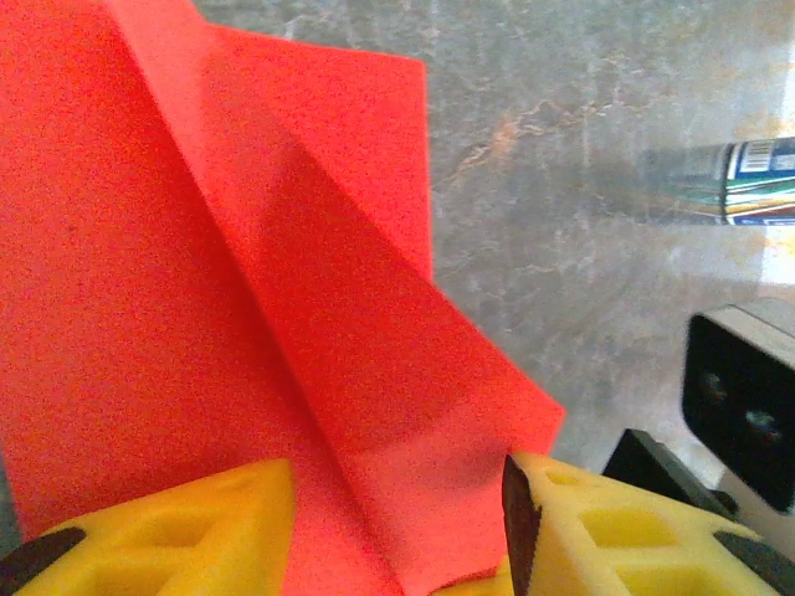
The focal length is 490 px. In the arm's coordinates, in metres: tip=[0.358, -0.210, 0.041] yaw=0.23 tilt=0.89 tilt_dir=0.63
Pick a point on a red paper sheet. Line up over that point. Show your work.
Red paper sheet: pixel (189, 340)
Where the gripper would land: (326, 448)
Error right in the picture ~ -0.026 m
Error up in the picture ~ 0.029 m
Picture right, in the arm's axes = (cos(yaw), sin(yaw)) = (cos(0.23), sin(0.23)) = (0.974, 0.228)
Picture up, in the arm's axes = (-sin(yaw), cos(yaw)) = (-0.228, 0.974)
Move = error right * picture right + error up * picture up = -0.026 * (0.974, 0.228) + 0.029 * (-0.228, 0.974) = (-0.032, 0.022) m
Target = tip + move = (0.358, -0.210) + (-0.032, 0.022) = (0.326, -0.188) m
Distance to move = sqrt((-0.032)**2 + 0.022**2) = 0.039 m
Already lined up (within 0.02 m)? 0.039 >= 0.02, so no
